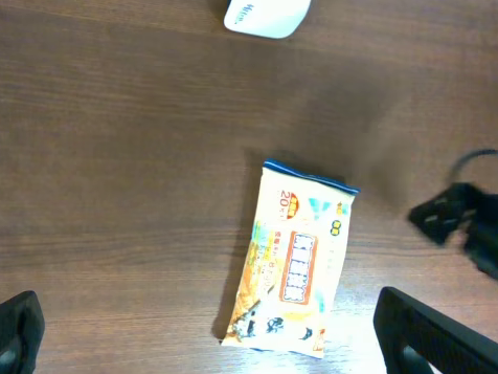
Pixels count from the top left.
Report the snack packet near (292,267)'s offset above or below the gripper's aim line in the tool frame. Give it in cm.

21.0cm down

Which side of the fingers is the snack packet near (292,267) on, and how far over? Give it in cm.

10.5cm to the right

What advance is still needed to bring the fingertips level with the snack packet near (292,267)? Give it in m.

0.276m

